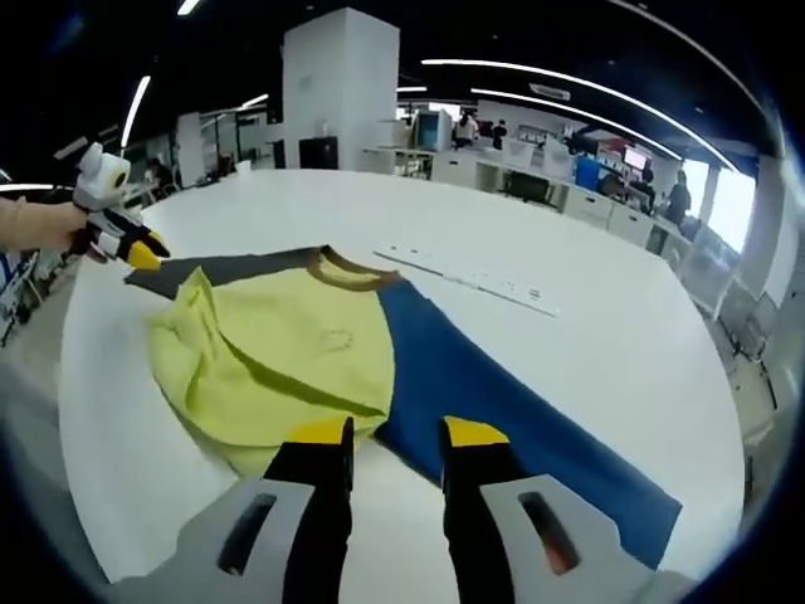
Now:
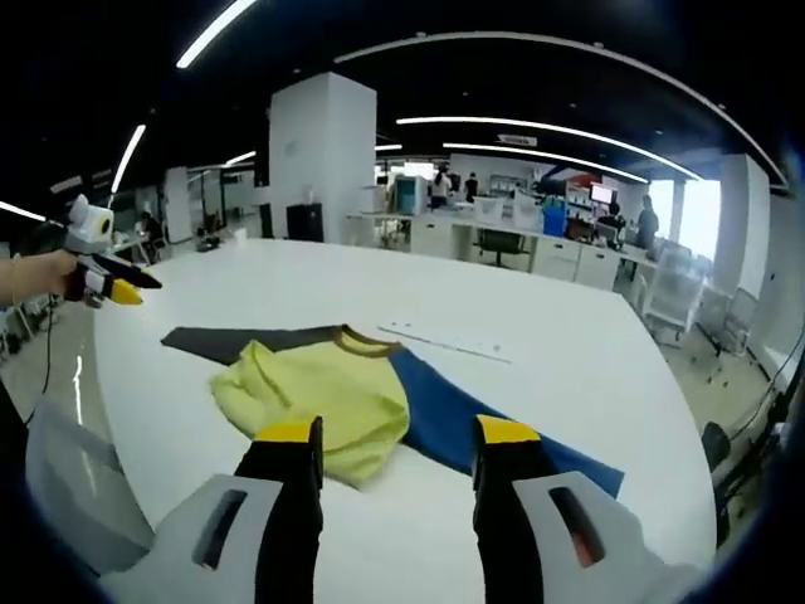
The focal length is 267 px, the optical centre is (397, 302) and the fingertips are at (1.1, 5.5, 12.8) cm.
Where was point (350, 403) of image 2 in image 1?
[309, 356]
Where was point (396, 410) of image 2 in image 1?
[375, 372]
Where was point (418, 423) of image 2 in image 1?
[404, 389]
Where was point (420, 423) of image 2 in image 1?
[407, 390]
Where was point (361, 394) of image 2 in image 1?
[328, 344]
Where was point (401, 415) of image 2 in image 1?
[382, 380]
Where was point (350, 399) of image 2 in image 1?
[310, 350]
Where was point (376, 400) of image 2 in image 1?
[347, 355]
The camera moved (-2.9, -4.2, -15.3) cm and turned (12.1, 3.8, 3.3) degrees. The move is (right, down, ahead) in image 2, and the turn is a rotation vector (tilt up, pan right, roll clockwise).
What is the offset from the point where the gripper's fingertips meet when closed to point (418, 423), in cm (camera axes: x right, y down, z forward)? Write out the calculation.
Same point in image 1: (404, 389)
Lens distortion: too large to triangulate
Estimated depth ≈ 33.1 cm
Right of the camera ≈ 2.8 cm
Down from the camera ≈ 16.2 cm
Offset = (right, down, depth) − fingertips = (2.8, 16.2, 33.1) − (1.1, 5.5, 12.8) = (1.7, 10.7, 20.3) cm
If I closed now, would that point be between the fingertips? no
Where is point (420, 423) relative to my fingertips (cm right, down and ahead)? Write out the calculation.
Same point in image 1: (407, 390)
Lens distortion: too large to triangulate
Estimated depth ≈ 33.2 cm
Right of the camera ≈ 3.1 cm
Down from the camera ≈ 16.2 cm
Offset = (right, down, depth) − fingertips = (3.1, 16.2, 33.2) − (1.1, 5.5, 12.8) = (2.0, 10.7, 20.4) cm
If I closed now, would that point be between the fingertips? no
